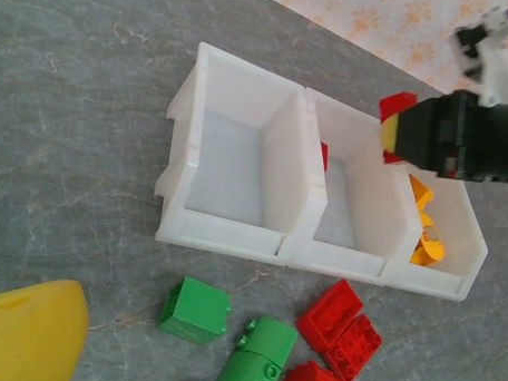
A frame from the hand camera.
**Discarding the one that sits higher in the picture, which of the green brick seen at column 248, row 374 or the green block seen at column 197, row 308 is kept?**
the green brick

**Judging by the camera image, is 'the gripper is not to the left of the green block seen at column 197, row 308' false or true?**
true

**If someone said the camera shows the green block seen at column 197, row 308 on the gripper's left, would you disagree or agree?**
agree

